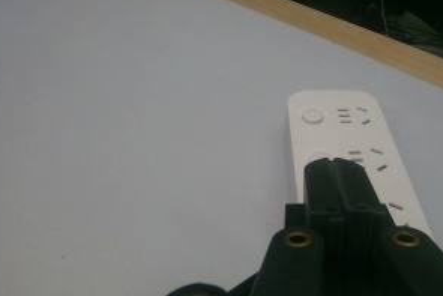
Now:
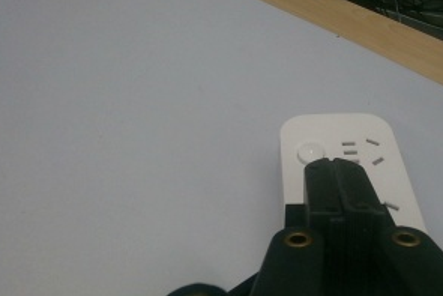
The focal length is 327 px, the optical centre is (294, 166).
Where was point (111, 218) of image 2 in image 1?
[148, 170]
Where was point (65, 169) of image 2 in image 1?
[107, 135]
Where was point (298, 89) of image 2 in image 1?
[300, 81]
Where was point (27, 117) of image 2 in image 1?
[74, 98]
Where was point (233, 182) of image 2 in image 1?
[248, 146]
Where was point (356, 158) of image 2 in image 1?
[349, 120]
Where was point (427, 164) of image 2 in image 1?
[409, 136]
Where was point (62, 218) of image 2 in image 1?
[107, 169]
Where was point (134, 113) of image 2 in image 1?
[163, 96]
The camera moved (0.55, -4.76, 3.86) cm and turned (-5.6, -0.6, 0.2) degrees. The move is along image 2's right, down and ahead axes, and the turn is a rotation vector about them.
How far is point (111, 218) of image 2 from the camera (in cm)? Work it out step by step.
In image 1: (148, 170)
Lens distortion: small
Without the rotation = (148, 170) rotated by (5.6, 0.6, -0.2) degrees = (152, 139)
Shift in y = 139 − 218 = -79 px
Pixels from centre = 139 − 166 = -27 px
Depth = (focal length × move down − pixels from centre × move ahead) / shift = (327 × (-4.76) − (-27) × 3.86) / (-79) = (-1556.52 − (-104.22)) / (-79) = -1452.3 / (-79) = 18.4 cm
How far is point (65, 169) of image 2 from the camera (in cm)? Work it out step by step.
In image 1: (107, 135)
Lens distortion: small
Without the rotation = (107, 135) rotated by (5.6, 0.6, -0.2) degrees = (109, 103)
Shift in y = 103 − 169 = -66 px
Pixels from centre = 103 − 166 = -63 px
Depth = (focal length × move down − pixels from centre × move ahead) / shift = (327 × (-4.76) − (-63) × 3.86) / (-66) = (-1556.52 − (-243.18)) / (-66) = -1313.34 / (-66) = 19.9 cm
